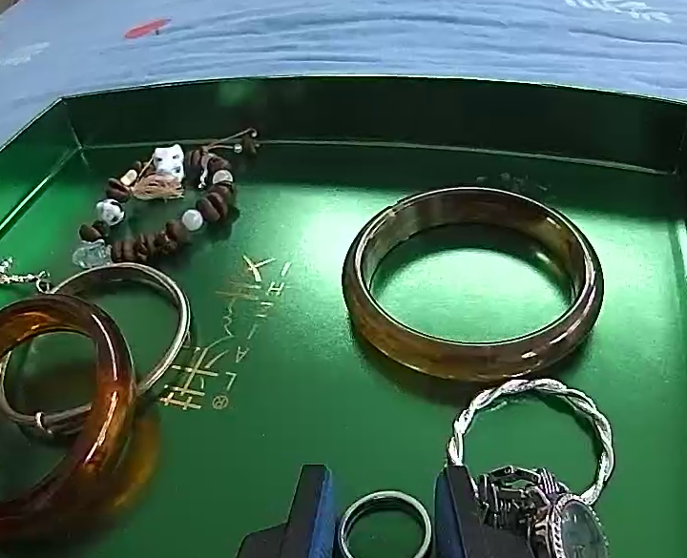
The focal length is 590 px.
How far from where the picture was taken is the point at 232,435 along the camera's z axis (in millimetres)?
149

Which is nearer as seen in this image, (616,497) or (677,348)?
(616,497)

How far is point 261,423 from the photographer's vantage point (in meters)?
0.151

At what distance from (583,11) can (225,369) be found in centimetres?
37.2

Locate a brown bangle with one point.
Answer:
(467, 365)

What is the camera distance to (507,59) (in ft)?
1.036

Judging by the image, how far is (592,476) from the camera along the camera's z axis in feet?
0.403

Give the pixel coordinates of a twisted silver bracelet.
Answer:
(600, 432)

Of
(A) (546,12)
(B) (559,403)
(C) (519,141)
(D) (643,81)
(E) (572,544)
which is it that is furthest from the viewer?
(A) (546,12)

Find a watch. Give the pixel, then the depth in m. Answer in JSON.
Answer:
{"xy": [581, 542], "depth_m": 0.100}

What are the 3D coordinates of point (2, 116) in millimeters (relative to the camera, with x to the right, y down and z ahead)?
(-263, -129, 387)

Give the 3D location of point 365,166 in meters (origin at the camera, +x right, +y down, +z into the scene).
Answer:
(0.009, -0.045, 0.232)

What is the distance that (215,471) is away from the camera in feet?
0.464

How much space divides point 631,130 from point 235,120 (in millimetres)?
168

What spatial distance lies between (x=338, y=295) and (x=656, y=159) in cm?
13.4

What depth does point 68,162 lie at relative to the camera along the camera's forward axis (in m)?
0.285

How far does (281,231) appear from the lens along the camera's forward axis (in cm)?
21.1

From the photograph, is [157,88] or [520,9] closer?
[157,88]

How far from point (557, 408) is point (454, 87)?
133 mm

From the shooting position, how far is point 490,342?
0.159m
